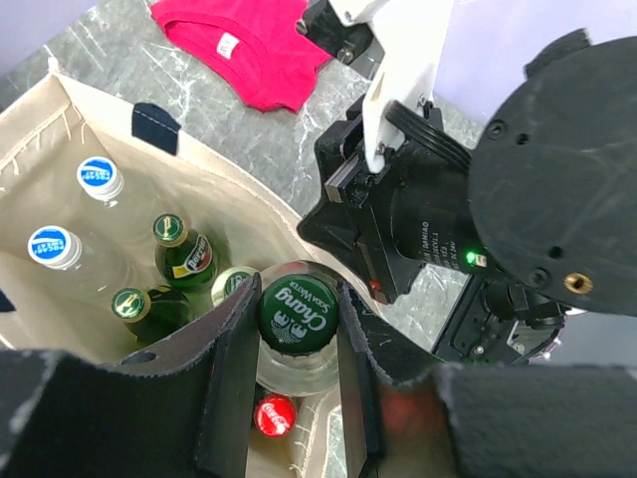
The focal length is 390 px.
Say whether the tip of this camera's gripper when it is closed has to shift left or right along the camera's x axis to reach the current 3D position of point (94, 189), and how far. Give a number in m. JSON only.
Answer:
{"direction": "left", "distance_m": 0.175}

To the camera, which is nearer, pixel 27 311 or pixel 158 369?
pixel 158 369

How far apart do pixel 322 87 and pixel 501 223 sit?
1.932 feet

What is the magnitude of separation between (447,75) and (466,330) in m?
0.421

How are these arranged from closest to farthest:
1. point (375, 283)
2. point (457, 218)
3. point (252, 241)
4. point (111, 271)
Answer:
1. point (457, 218)
2. point (375, 283)
3. point (111, 271)
4. point (252, 241)

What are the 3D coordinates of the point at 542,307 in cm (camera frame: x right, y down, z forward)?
(25.8, 7.5, 44.2)

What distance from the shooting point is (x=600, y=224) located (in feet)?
0.259

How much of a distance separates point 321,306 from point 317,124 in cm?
52.6

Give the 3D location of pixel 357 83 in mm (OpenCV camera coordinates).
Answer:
(67, -261, 640)

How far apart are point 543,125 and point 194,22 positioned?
0.643m

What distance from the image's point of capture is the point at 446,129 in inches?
25.42

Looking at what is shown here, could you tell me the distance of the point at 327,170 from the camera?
0.610 feet

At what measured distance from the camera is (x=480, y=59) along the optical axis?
602 mm

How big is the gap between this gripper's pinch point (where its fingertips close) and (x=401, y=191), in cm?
6.6

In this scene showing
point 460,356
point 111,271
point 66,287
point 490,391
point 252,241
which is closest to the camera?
point 490,391

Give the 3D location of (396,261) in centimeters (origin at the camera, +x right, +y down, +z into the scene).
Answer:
(4.0, 1.0, 19.5)

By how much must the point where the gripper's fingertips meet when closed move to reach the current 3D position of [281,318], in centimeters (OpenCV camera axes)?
(-0.3, 0.2, -4.8)

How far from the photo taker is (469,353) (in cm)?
54.0

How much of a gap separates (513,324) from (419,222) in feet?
1.524

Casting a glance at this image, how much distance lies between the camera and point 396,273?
199 mm

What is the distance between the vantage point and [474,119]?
0.661 metres

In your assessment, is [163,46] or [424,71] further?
[163,46]

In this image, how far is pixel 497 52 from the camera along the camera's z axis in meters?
0.579

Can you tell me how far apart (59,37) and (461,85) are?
24.90 inches

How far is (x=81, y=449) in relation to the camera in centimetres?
2.9

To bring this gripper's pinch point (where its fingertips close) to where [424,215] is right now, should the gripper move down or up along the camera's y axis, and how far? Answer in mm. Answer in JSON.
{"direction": "up", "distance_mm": 29}

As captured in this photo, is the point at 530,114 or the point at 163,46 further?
the point at 163,46
